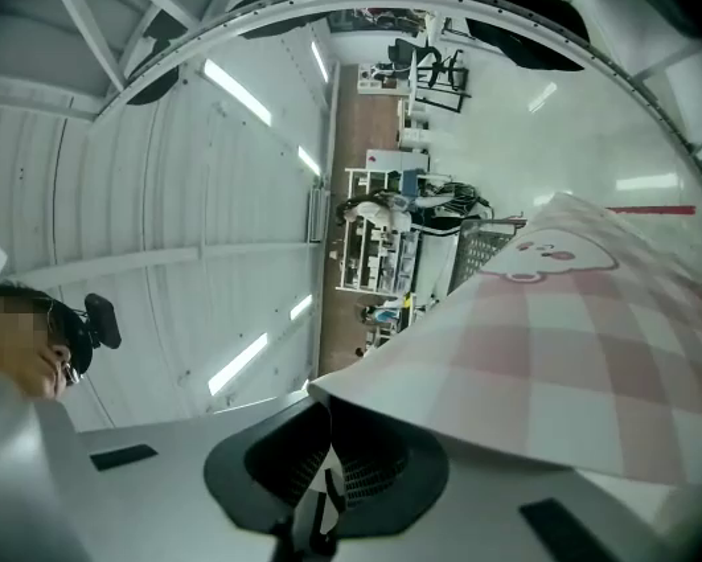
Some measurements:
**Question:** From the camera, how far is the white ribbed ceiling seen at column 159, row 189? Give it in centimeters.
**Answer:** 118.8 cm.

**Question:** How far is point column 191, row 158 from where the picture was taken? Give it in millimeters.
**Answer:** 1354 mm.

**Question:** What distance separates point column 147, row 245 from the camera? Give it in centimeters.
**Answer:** 116.7 cm.

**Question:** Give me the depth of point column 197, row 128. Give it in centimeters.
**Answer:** 131.4 cm.

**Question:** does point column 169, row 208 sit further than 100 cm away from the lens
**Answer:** Yes.

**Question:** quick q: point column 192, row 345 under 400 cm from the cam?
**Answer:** Yes.

